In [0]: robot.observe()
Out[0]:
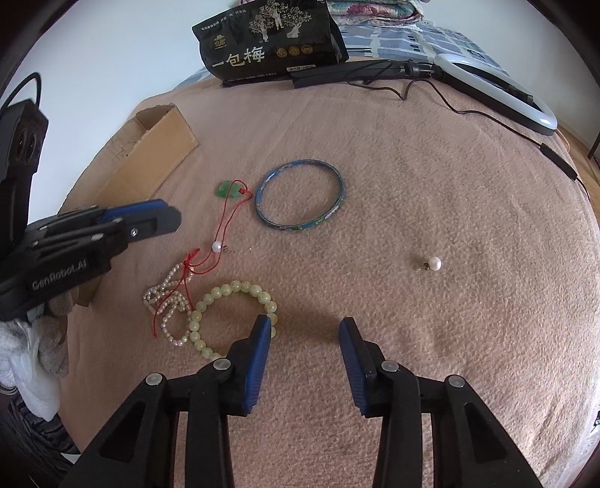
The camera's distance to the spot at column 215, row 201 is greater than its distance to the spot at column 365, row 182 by 2.5 centimeters.
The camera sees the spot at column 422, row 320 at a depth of 11.7 centimeters.
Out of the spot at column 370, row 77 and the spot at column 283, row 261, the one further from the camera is the spot at column 370, row 77.
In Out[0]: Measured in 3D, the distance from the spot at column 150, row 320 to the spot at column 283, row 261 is 12.1 centimeters.
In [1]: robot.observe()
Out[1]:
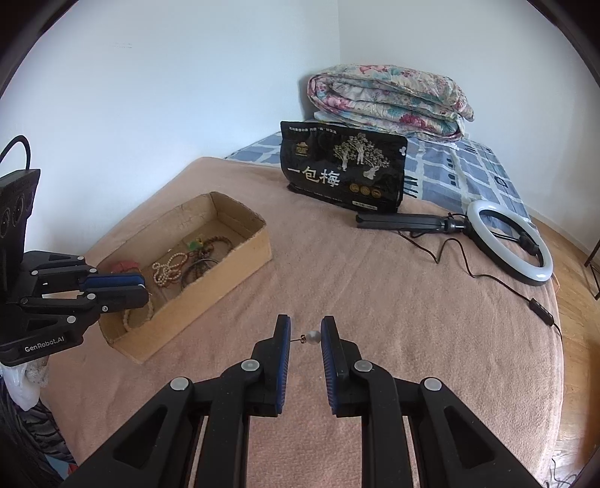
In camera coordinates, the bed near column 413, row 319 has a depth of 25.7 centimeters.
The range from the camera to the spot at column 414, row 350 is 22.9 centimeters.
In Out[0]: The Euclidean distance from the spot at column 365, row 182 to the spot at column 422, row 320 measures 10.7 centimeters.
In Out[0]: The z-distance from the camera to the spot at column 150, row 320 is 15.5 centimeters.
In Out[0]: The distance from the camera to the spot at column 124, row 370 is 14.2 centimeters.
